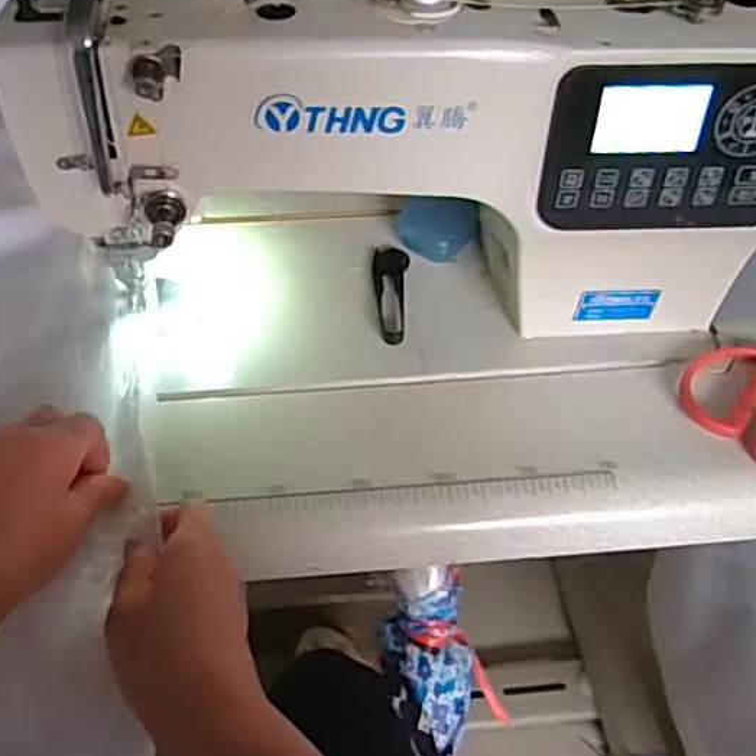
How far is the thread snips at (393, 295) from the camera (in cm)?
59.9
